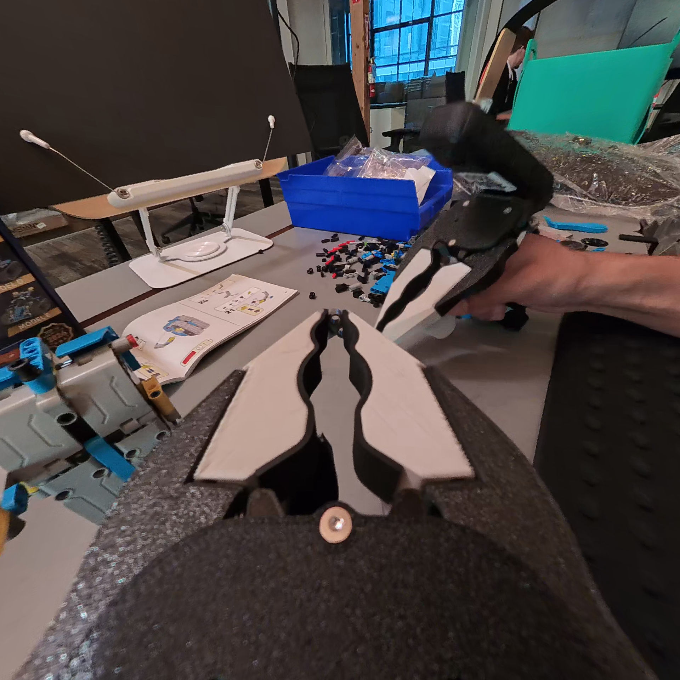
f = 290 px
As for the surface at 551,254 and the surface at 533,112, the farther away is the surface at 533,112.
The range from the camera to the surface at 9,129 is 29 cm.
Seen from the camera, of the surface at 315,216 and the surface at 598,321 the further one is the surface at 315,216.
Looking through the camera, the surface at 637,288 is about 24 cm away.
